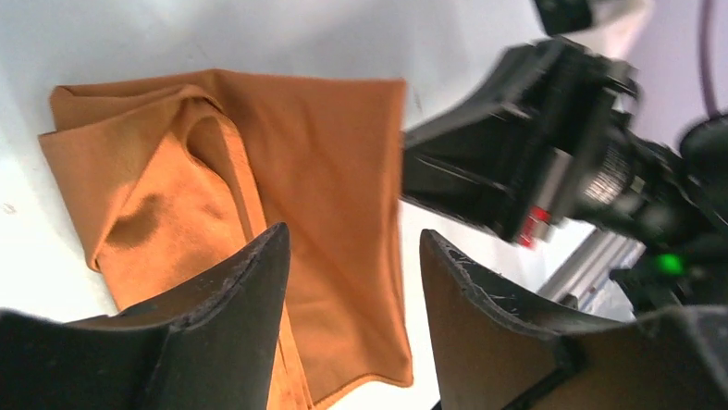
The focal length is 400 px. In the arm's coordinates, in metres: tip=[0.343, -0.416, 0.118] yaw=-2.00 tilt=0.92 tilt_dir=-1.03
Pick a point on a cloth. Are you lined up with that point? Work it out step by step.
Cloth: pixel (200, 155)
Where the gripper would land, going straight down: (258, 200)
Gap right in the picture ~ -0.027 m
Gap up in the picture ~ 0.026 m
Picture right, in the arm's axes = (cos(yaw), sin(yaw)) = (cos(-2.00), sin(-2.00)) = (-0.416, -0.909)
Picture up, in the arm's axes = (-sin(yaw), cos(yaw)) = (0.909, -0.416)
Move = gap right * picture right + gap up * picture up = -0.027 * (-0.416, -0.909) + 0.026 * (0.909, -0.416) = (0.035, 0.014) m
Goal = tip + move = (0.343, -0.416) + (0.035, 0.014) = (0.378, -0.402) m
Length of the move = sqrt(0.035**2 + 0.014**2) = 0.038 m
Lined up (within 0.02 m)? 0.038 >= 0.02, so no
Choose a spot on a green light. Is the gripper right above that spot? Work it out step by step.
Green light: pixel (669, 261)
Where the gripper would land, going straight down: (258, 200)
Gap right in the picture ~ 0.191 m
Gap up in the picture ~ -0.038 m
Picture right, in the arm's axes = (cos(yaw), sin(yaw)) = (cos(-2.00), sin(-2.00)) = (-0.416, -0.909)
Picture up, in the arm's axes = (-sin(yaw), cos(yaw)) = (0.909, -0.416)
Move = gap right * picture right + gap up * picture up = 0.191 * (-0.416, -0.909) + (-0.038) * (0.909, -0.416) = (-0.114, -0.158) m
Goal = tip + move = (0.343, -0.416) + (-0.114, -0.158) = (0.229, -0.574) m
Length of the move = sqrt((-0.114)**2 + (-0.158)**2) = 0.195 m
Lined up (within 0.02 m)? 0.195 >= 0.02, so no
